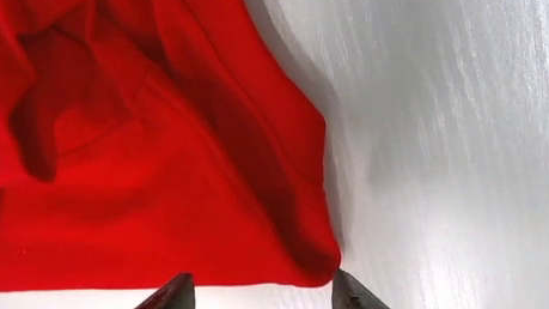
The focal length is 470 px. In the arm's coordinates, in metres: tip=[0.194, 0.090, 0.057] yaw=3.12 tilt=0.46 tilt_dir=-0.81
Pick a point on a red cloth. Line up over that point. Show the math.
Red cloth: at (102, 128)
Going straight down, the gripper lands at: (299, 219)
Gap right in the picture ≈ -0.081 m
Gap up in the picture ≈ 0.027 m
Picture right, in the arm's axes = (cos(yaw), sin(yaw)) = (cos(3.12), sin(3.12)) = (-1.000, 0.022)
Picture up, in the arm's axes = (-sin(yaw), cos(yaw)) = (-0.022, -1.000)
Move = gap right · picture right + gap up · picture up = -0.081 · (-1.000, 0.022) + 0.027 · (-0.022, -1.000) = (0.080, -0.029) m
New position = tip + move = (0.194, 0.090) + (0.080, -0.029) = (0.274, 0.061) m
Distance to move = √(0.080² + (-0.029)²) = 0.085 m
Lined up before moving (within 0.02 m)? 0.085 ≥ 0.02, so no
